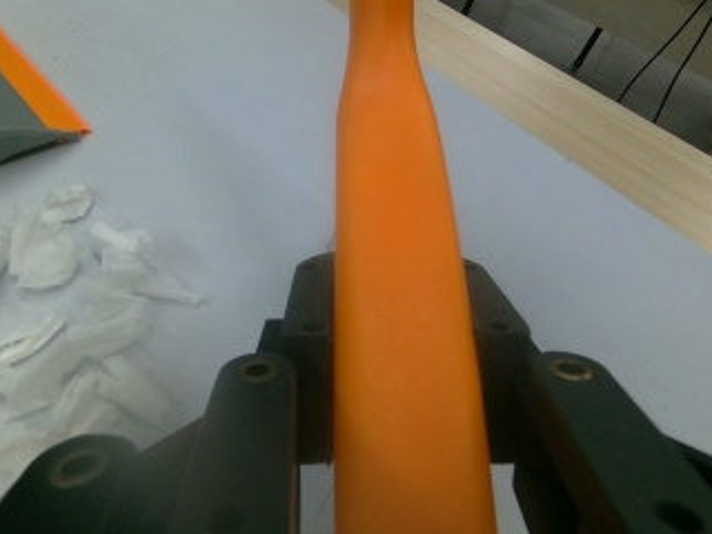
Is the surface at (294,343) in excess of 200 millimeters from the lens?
no
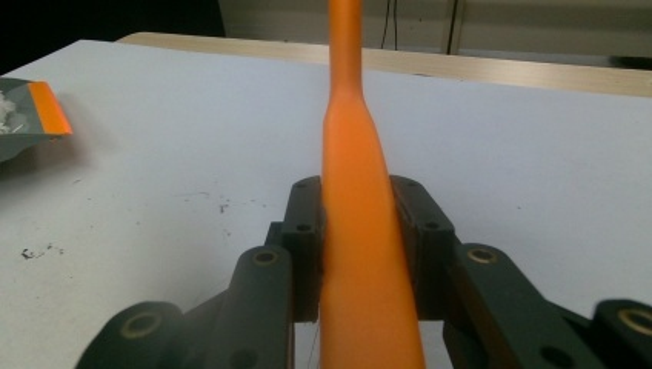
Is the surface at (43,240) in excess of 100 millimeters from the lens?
yes
